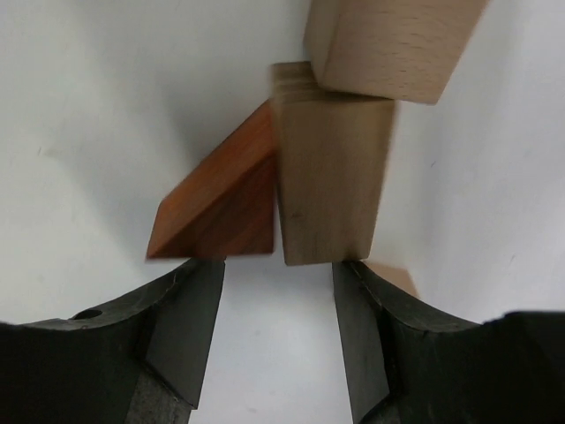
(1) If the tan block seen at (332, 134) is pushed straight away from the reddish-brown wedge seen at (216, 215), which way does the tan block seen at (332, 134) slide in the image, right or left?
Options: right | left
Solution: right
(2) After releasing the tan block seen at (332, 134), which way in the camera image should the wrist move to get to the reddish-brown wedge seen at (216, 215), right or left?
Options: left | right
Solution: left
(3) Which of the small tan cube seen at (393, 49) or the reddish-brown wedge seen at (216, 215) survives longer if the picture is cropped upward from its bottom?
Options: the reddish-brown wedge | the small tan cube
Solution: the small tan cube
